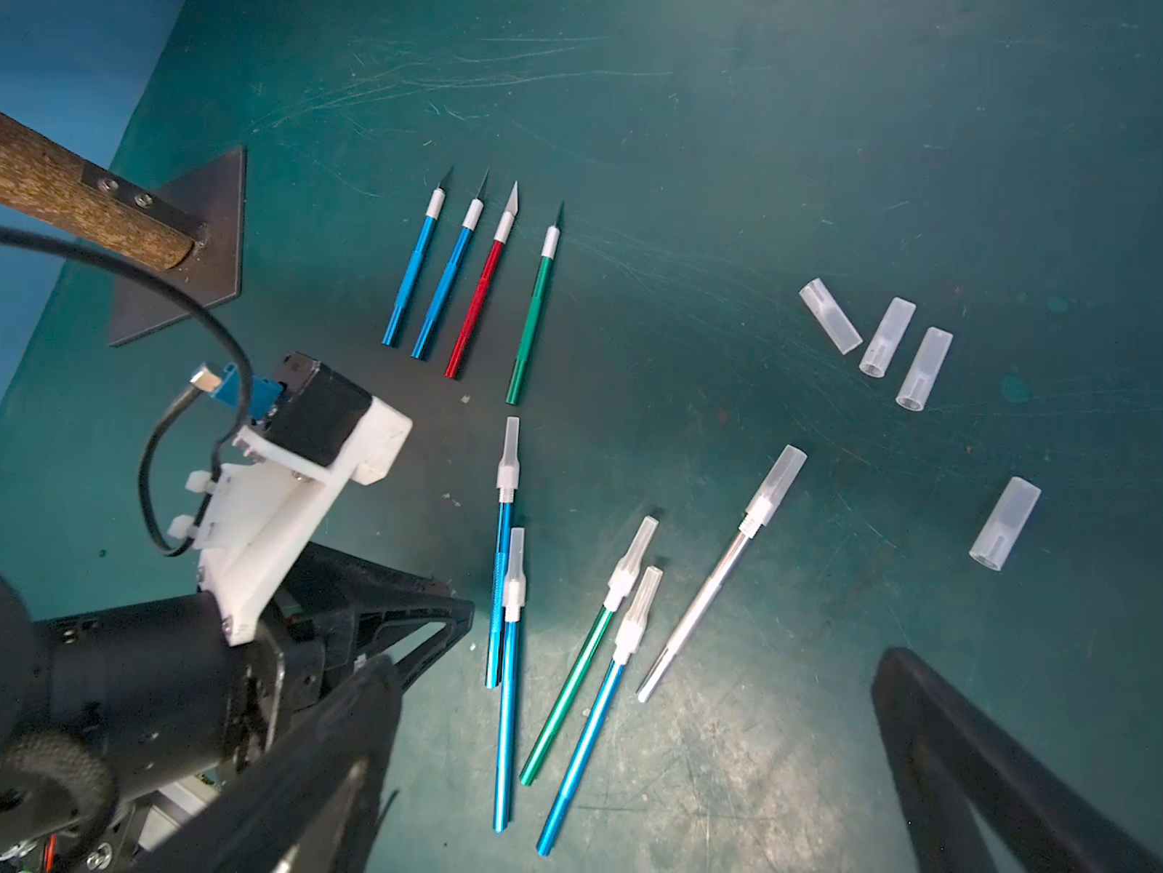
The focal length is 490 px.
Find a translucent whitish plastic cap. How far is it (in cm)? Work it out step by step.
Location: (1001, 529)
Opposite edges: (982, 564), (1028, 482)
Size in pixels = √((1028 - 982)² + (564 - 482)²) = 94 px
Physical size ≈ 4.2 cm
Depth = focal length · physical size / size in pixels = 490 · 4.2 / 94 = 21.9 cm
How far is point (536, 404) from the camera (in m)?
0.308
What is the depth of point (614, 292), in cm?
31.1
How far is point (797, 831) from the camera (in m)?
0.225
